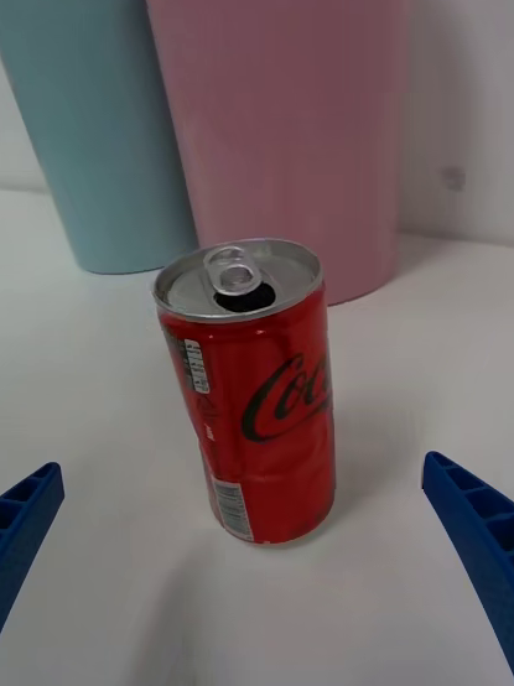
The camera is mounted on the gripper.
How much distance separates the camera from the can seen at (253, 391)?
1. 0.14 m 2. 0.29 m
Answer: 1
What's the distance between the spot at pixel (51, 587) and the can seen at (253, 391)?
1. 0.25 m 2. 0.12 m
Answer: 2
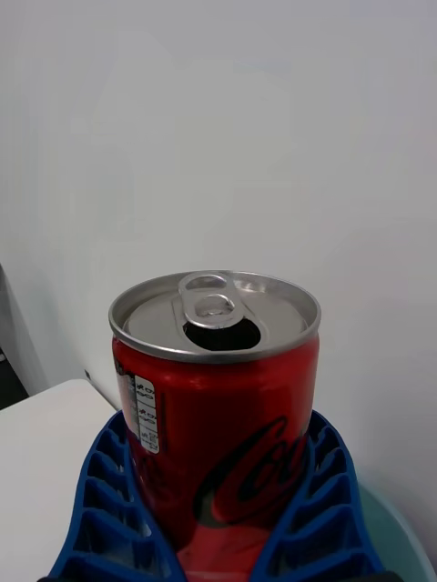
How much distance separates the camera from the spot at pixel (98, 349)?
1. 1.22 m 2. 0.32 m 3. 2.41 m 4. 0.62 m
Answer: 4
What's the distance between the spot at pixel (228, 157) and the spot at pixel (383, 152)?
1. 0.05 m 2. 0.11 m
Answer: 2
